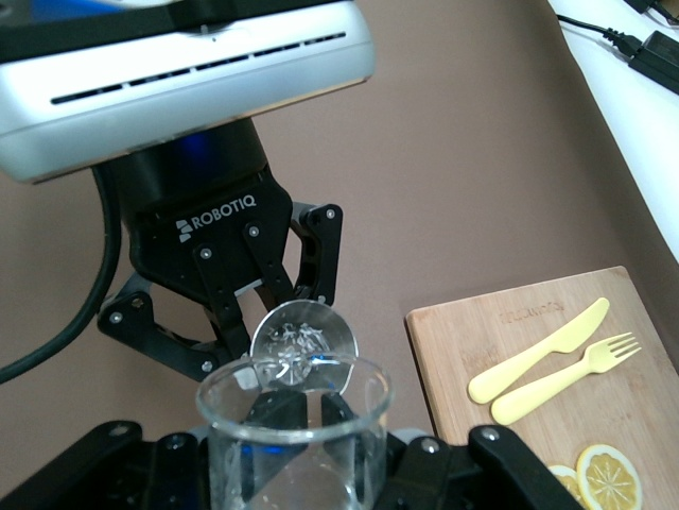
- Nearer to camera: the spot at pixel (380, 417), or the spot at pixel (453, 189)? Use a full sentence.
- The nearer to the camera, of the spot at pixel (380, 417) and the spot at pixel (453, 189), is the spot at pixel (380, 417).
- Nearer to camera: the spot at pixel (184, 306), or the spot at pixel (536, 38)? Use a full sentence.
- The nearer to the camera, of the spot at pixel (184, 306) and the spot at pixel (536, 38), is the spot at pixel (184, 306).
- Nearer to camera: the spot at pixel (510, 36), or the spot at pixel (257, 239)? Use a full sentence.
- The nearer to the camera, of the spot at pixel (510, 36) and the spot at pixel (257, 239), is the spot at pixel (257, 239).
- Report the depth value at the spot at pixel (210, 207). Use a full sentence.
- The scene depth at the spot at pixel (210, 207) is 7 in.
